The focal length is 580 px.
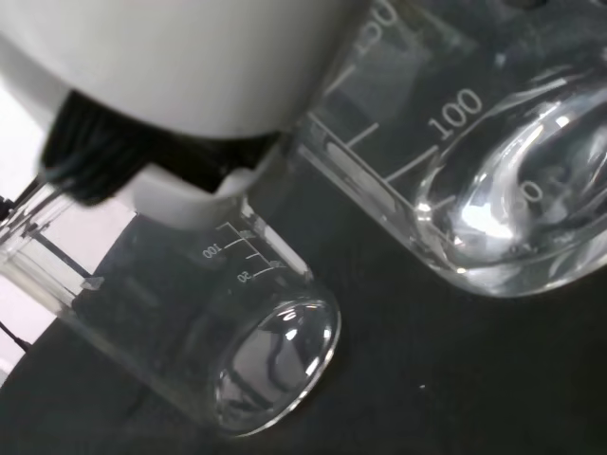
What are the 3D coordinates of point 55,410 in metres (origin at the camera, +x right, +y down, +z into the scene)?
(-0.136, 0.099, 0.319)

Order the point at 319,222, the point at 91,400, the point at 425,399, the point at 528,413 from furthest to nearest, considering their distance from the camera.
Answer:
the point at 91,400 → the point at 319,222 → the point at 425,399 → the point at 528,413

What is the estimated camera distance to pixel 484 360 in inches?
5.76

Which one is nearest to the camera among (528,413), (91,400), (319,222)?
(528,413)

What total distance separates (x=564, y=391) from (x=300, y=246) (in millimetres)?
150

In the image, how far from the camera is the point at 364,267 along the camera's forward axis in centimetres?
21.3

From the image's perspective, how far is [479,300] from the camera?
0.532 ft

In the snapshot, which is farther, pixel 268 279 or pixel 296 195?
pixel 296 195

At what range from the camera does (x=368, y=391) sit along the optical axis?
0.166 m

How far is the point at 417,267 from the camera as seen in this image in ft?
0.629

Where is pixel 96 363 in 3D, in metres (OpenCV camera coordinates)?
(-0.118, 0.076, 0.329)

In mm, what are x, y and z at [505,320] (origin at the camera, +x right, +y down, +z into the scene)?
(52, 24, 151)

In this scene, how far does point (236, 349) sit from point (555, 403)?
128 mm

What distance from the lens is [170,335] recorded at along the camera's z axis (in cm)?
20.5

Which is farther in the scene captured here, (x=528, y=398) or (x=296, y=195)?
(x=296, y=195)

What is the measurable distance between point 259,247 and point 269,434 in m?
0.062

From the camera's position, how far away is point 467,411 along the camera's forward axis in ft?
0.456

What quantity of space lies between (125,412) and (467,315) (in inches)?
6.67

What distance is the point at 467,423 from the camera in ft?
0.449

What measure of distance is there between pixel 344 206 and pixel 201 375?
0.097 meters

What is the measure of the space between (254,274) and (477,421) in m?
0.100

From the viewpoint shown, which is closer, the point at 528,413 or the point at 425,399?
the point at 528,413

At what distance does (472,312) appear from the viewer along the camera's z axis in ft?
0.528
